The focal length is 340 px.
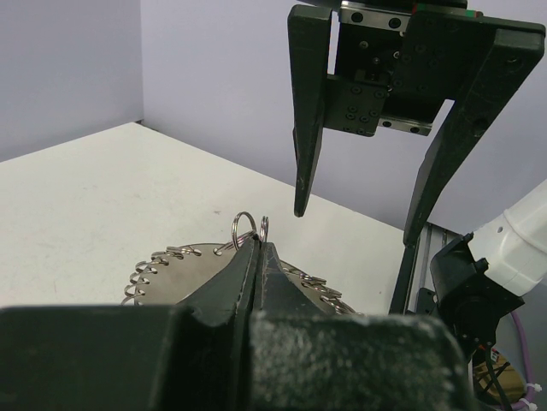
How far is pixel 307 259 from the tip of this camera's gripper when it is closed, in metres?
0.390

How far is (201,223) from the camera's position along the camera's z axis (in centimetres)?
55.8

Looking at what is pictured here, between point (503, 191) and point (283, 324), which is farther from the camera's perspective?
point (503, 191)

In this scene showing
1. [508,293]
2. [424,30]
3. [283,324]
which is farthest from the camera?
[508,293]

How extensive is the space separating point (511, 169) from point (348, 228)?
29.1 cm

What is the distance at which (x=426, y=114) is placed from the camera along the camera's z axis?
0.227m

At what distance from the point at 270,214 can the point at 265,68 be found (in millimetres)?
304

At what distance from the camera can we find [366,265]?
54.6 cm

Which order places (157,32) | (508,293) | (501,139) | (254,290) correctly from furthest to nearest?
(157,32)
(501,139)
(508,293)
(254,290)

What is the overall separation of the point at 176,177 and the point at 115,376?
2.168ft

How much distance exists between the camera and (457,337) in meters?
0.366

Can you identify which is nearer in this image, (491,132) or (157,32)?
(491,132)

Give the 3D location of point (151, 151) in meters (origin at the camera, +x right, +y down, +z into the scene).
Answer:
(-0.262, -0.125, 0.732)

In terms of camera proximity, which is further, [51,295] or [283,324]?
[51,295]

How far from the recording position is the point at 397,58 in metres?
0.188

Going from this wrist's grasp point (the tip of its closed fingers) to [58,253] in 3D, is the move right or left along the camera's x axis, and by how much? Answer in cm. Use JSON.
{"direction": "left", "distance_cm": 28.4}

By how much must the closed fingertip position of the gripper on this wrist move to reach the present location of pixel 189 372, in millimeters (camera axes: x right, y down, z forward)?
(-6, 4, -106)

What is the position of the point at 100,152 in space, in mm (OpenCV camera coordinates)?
(-356, -117, 693)

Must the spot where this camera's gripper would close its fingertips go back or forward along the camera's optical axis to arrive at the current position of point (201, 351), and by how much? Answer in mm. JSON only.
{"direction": "back", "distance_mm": 104}

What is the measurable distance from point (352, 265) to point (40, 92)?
2.154 ft

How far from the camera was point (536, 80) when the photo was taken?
0.500 m

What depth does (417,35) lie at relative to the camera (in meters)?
0.173

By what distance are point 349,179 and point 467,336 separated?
15.81 inches

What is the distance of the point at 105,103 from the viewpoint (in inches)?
30.32

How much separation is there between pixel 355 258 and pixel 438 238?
20.6 cm

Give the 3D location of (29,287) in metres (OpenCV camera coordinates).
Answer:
(-0.292, 0.094, 0.401)

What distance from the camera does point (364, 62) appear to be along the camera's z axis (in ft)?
0.681
